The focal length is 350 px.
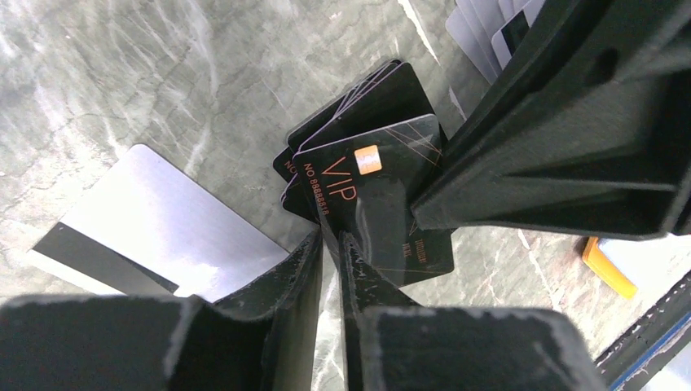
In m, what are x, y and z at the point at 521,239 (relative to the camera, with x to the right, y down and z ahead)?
(0.105, 0.025, 0.208)

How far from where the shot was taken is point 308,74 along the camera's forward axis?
0.125m

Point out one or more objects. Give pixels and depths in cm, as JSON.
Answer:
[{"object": "black credit card marked VIP", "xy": [367, 187], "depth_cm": 14.1}]

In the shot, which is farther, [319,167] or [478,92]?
[478,92]

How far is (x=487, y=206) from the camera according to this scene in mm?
134

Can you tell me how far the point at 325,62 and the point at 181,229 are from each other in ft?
0.263

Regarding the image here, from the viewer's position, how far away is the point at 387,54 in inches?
5.25

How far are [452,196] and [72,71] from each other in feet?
0.419

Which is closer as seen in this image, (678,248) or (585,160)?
(585,160)

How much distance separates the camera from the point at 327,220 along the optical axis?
144mm

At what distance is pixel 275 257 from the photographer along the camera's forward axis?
0.148 meters

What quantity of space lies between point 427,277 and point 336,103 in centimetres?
9.7

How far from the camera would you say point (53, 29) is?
95mm

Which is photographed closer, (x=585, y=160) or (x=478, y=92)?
(x=585, y=160)

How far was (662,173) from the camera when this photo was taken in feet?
0.330

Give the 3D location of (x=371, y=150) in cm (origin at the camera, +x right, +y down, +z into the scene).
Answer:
(1.0, -1.8, 13.4)

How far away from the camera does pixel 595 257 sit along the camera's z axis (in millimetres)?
232

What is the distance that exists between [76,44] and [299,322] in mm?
99
